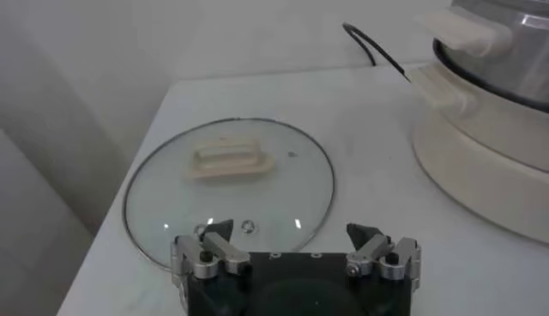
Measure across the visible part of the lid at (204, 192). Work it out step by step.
Real size: about 28.0 cm
Endpoints: (124, 204), (332, 174)
Size in the image = sqrt((332 - 124)^2 + (204 - 174)^2) = 210 px
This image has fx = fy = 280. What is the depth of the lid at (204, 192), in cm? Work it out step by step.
Distance from the camera = focal length * real size / size in the image = 280 * 28.0 / 210 = 37.3 cm
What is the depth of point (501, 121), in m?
0.266
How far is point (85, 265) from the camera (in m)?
0.312
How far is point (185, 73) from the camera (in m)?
0.620
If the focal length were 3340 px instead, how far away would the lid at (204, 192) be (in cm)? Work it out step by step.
Distance from the camera = focal length * real size / size in the image = 3340 * 28.0 / 210 = 445.3 cm
